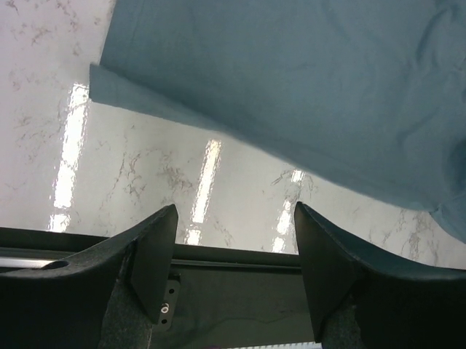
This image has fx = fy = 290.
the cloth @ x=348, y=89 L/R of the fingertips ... right
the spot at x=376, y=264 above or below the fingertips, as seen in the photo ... below
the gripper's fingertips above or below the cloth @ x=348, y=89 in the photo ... below
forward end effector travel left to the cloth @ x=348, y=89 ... 9.5 inches
